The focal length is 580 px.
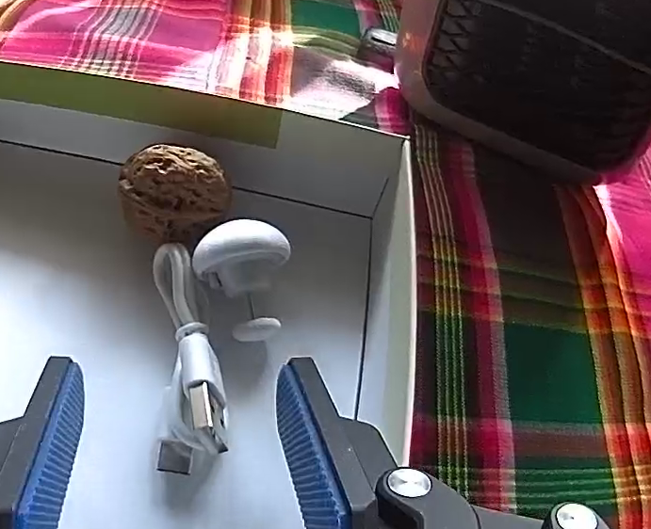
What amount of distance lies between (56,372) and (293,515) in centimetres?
6.4

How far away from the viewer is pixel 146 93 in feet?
0.52

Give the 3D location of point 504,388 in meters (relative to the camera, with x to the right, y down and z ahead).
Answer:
(0.055, 0.036, 0.165)

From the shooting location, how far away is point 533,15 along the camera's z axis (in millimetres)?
179

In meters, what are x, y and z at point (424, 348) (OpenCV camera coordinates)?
(0.029, 0.024, 0.168)

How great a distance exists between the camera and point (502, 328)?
17.8 centimetres

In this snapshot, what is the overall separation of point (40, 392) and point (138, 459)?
3.9 centimetres

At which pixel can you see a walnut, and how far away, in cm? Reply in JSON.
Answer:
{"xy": [175, 192], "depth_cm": 14.7}

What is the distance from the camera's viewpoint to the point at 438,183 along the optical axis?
21.3 cm

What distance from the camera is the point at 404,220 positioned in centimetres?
14.8

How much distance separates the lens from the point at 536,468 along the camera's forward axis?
0.15m

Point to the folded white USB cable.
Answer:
(194, 378)

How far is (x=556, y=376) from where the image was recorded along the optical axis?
172 millimetres

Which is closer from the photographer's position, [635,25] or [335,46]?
[635,25]

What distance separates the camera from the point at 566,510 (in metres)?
0.08

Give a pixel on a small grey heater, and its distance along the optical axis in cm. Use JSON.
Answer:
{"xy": [557, 2], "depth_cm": 17.5}

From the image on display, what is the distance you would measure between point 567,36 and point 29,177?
0.623 ft

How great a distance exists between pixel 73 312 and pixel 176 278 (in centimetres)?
3.0

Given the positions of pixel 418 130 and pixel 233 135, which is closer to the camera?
pixel 233 135

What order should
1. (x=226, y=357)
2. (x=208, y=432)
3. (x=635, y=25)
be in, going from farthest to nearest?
(x=635, y=25) > (x=226, y=357) > (x=208, y=432)
